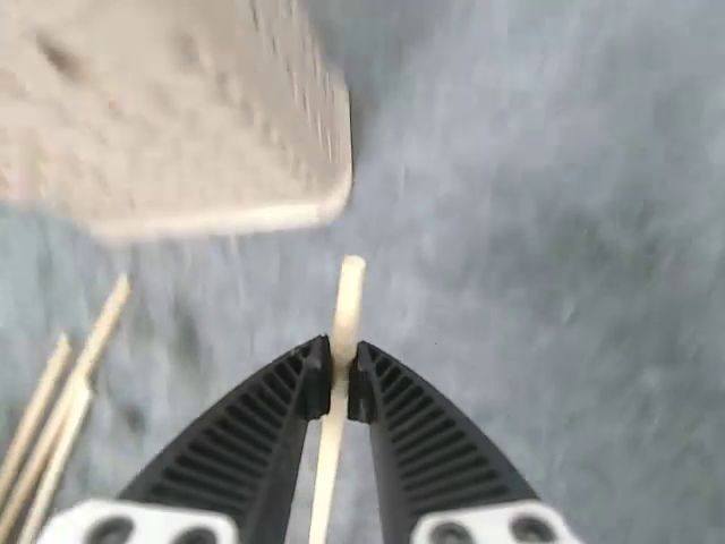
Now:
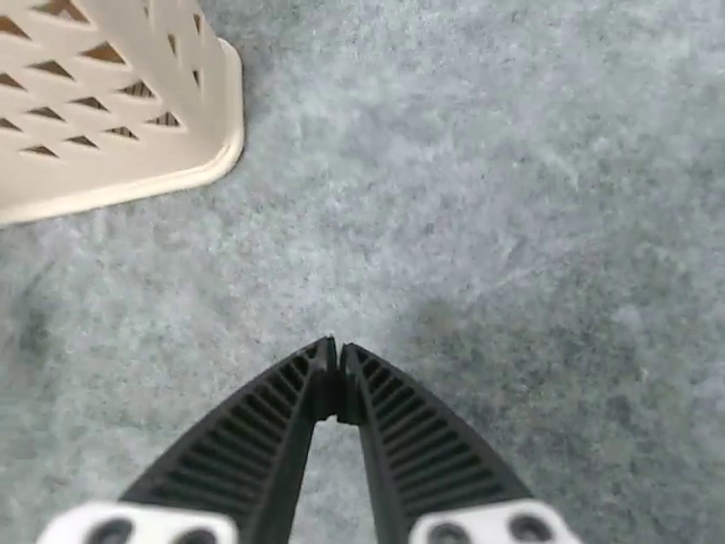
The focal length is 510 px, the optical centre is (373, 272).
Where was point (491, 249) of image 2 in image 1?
[554, 303]
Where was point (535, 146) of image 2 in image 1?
[600, 218]
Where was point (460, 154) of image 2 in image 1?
[536, 216]
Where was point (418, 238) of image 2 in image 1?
[496, 285]
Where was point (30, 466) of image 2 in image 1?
hidden
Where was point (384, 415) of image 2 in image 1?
on the gripper
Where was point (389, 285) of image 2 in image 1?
[469, 321]
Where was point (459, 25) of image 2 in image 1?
[546, 90]
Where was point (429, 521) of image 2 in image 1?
on the gripper
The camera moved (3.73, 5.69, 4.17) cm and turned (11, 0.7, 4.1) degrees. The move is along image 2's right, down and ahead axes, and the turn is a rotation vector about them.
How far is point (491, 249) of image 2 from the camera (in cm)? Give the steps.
In image 1: (554, 303)
Lens distortion: small
With the camera's turn undone = (554, 303) rotated by (-11, -0.7, -4.1) degrees = (557, 390)
Shift in y = 390 - 249 = 141 px
Pixels from centre = 390 - 272 = 118 px
Depth = (focal length * move down - pixels from centre * move ahead) / shift = (510 * 5.69 - 118 * 4.17) / 141 = (2901.9 - 492.06) / 141 = 2409.84 / 141 = 17.1 cm
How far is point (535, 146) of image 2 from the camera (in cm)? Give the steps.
In image 1: (600, 218)
Lens distortion: small
With the camera's turn undone = (600, 218) rotated by (-11, -0.7, -4.1) degrees = (591, 300)
Shift in y = 300 - 146 = 154 px
Pixels from centre = 300 - 272 = 28 px
Depth = (focal length * move down - pixels from centre * move ahead) / shift = (510 * 5.69 - 28 * 4.17) / 154 = (2901.9 - 116.76) / 154 = 2785.14 / 154 = 18.1 cm
